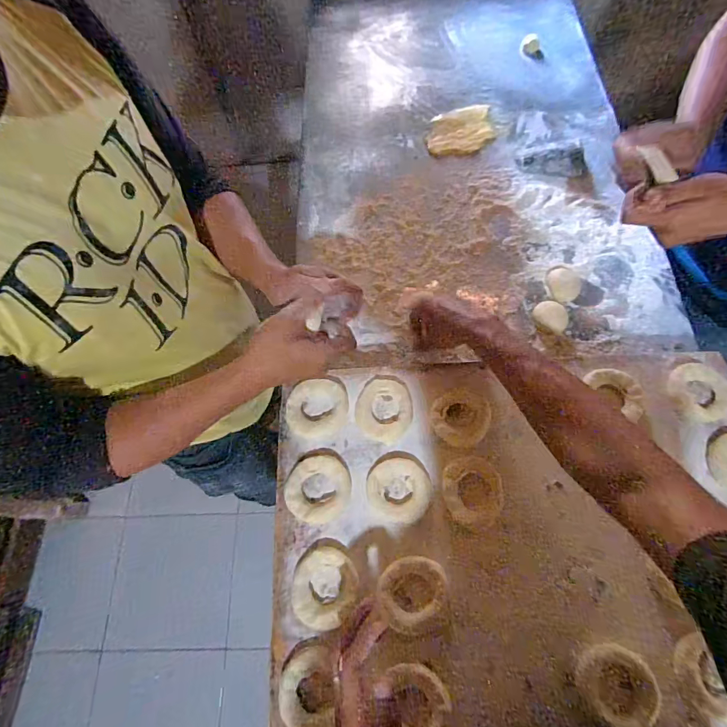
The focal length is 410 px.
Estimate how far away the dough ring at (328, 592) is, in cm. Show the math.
Edges: (324, 539), (324, 632)
True size ≈ 10.3 cm
Size in pixels = 632 - 539 = 93 px
Distance = focal length · true size / size in pixels = 410 · 10.3 / 93 = 45.4 cm
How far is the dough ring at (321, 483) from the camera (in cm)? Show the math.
Edges: (318, 451), (317, 524)
True size ≈ 8.9 cm
Size in pixels = √((318 - 317)² + (524 - 451)²) = 73 px
Distance = focal length · true size / size in pixels = 410 · 8.9 / 73 = 50.0 cm
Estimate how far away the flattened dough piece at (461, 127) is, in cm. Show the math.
Edges: (426, 143), (495, 127)
True size ≈ 14.0 cm
Size in pixels = √((495 - 426)² + (143 - 127)²) = 71 px
Distance = focal length · true size / size in pixels = 410 · 14.0 / 71 = 80.8 cm
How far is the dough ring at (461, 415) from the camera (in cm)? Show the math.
Edges: (430, 418), (491, 418)
True size ≈ 7.6 cm
Size in pixels = 491 - 430 = 61 px
Distance = focal length · true size / size in pixels = 410 · 7.6 / 61 = 51.1 cm
